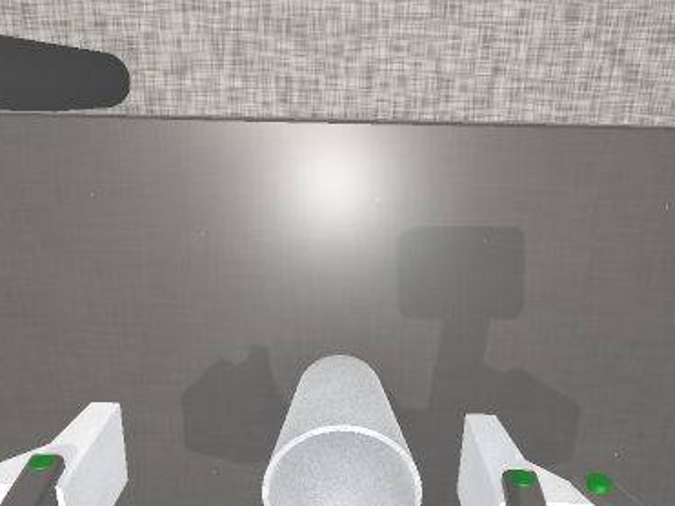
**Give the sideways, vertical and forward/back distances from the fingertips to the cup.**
Right 1.4 cm / down 13.3 cm / forward 17.3 cm.

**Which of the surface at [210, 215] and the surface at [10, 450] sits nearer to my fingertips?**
The surface at [210, 215].

